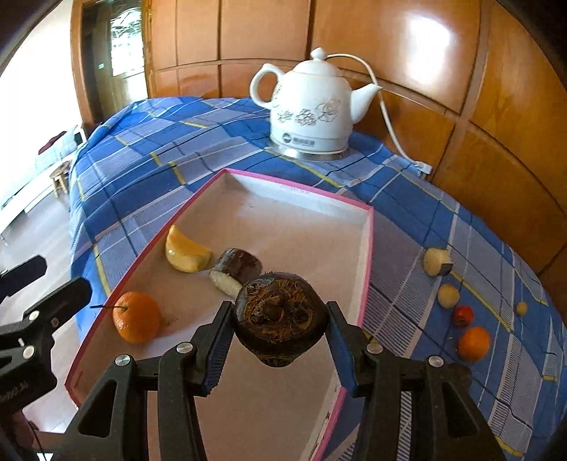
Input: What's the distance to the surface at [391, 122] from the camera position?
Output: About 369 mm.
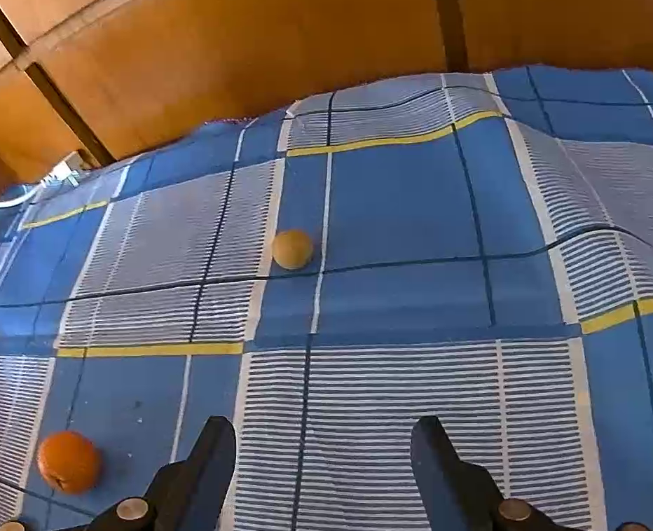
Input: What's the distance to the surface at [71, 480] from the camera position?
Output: About 188 mm.
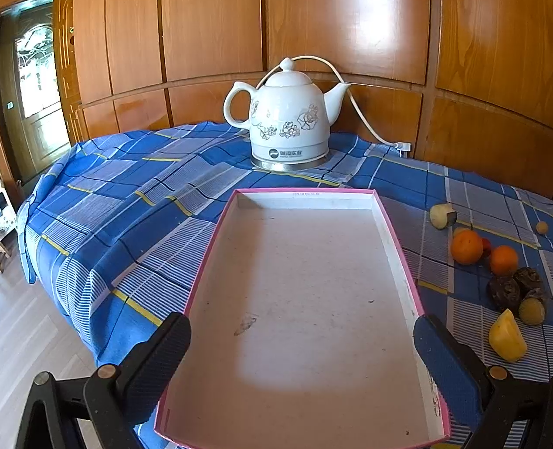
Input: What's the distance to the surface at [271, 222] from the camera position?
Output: About 339 mm.
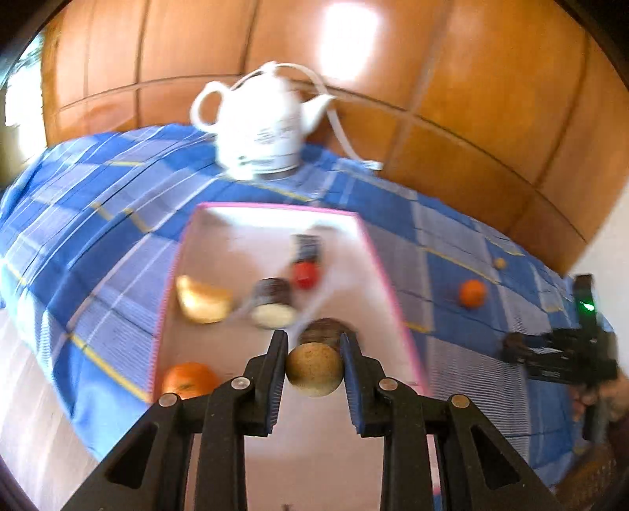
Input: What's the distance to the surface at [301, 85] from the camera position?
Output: About 404 mm.
